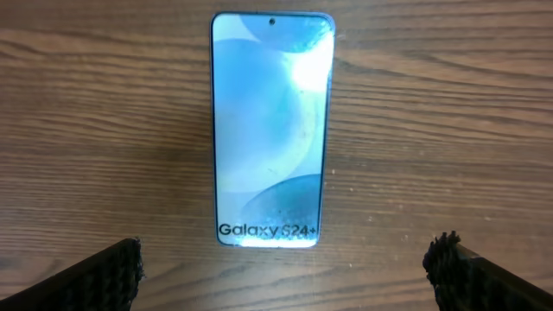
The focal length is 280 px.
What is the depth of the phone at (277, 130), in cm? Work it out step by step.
Actual size ≈ 7.3 cm
Edges: (213, 130), (325, 130)
Apparent size = 325 - 213 = 112 px
Distance = focal length * actual size / apparent size = 280 * 7.3 / 112 = 18.2 cm
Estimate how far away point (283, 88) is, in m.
0.177
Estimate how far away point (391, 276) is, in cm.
22.6
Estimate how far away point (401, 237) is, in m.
0.217
